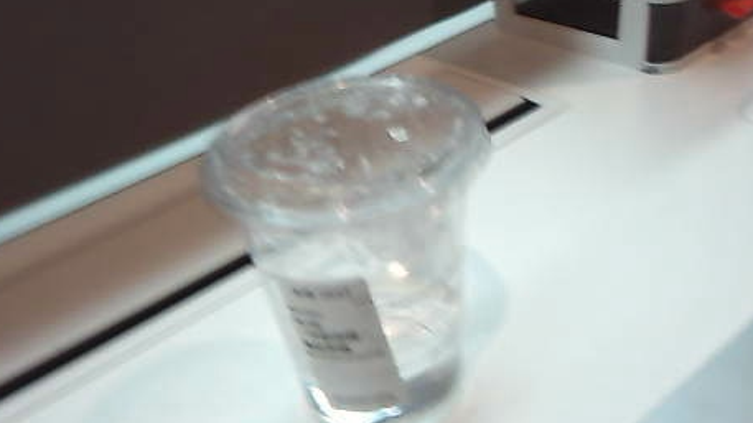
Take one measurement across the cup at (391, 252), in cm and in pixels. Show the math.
Real size ~ 13.0 cm
Edges: (308, 82), (456, 384)
Apparent size = sqrt((456 - 308)**2 + (384 - 82)**2) = 336 px
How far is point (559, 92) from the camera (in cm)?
50.4
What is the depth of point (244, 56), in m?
0.50
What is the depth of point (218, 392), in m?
0.32
